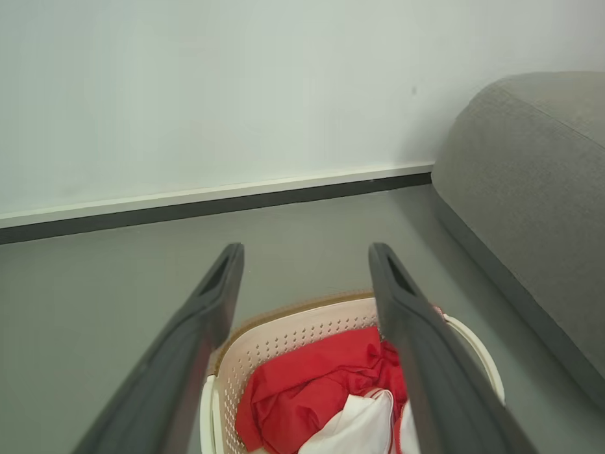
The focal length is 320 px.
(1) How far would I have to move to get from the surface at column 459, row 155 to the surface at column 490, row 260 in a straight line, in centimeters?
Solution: 19.8 centimeters
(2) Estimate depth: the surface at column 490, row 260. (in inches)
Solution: 21.4 inches
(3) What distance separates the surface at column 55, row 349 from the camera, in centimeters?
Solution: 45.7 centimeters
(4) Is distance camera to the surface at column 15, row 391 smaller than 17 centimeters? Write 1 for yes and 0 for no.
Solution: 0
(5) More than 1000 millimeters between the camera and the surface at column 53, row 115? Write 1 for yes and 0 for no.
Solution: 0
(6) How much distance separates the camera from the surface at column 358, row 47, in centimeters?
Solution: 55.9 centimeters
